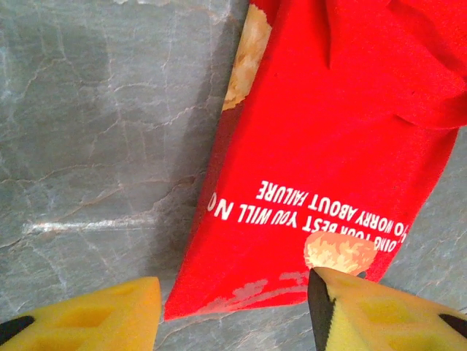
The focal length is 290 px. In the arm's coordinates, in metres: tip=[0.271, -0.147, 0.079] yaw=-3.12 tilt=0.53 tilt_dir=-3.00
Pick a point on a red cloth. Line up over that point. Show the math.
Red cloth: pixel (352, 113)
Where the gripper would land: (167, 201)
Error right in the image ≈ 0.096 m
Error up in the image ≈ 0.039 m
Image right, in the arm's axes = (cos(yaw), sin(yaw)) = (cos(-3.12), sin(-3.12)) = (-1.000, -0.022)
Image up, in the arm's axes = (-sin(yaw), cos(yaw)) = (0.022, -1.000)
Move = error right × image right + error up × image up = 0.096 × (-1.000, -0.022) + 0.039 × (0.022, -1.000) = (-0.095, -0.041) m
Goal = tip + move = (0.271, -0.147) + (-0.095, -0.041) = (0.176, -0.188) m
Distance to move = √((-0.095)² + (-0.041)²) = 0.103 m
Lined up before the move (within 0.02 m)? 0.103 ≥ 0.02, so no
